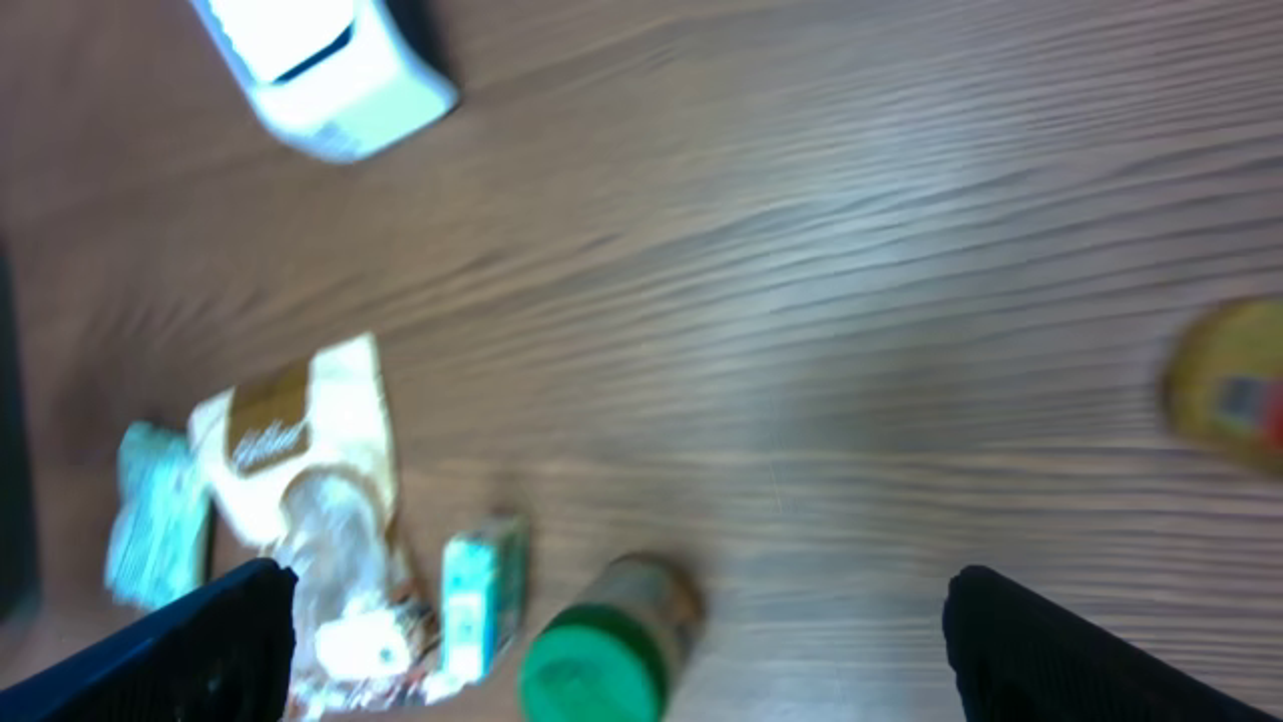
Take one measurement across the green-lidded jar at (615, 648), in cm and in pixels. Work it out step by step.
Real size ≈ 6.2 cm
Edges: (554, 620), (678, 677)
Size in pixels = √((678 - 554)² + (677 - 620)²) = 136 px
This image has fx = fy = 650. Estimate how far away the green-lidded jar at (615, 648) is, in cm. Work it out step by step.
Distance = focal length · real size / size in pixels = 650 · 6.2 / 136 = 29.6 cm
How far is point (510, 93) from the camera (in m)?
0.360
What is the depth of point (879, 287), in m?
0.302
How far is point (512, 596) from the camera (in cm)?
36.2
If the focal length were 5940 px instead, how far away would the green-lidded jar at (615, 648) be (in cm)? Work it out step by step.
Distance = focal length · real size / size in pixels = 5940 · 6.2 / 136 = 270.8 cm
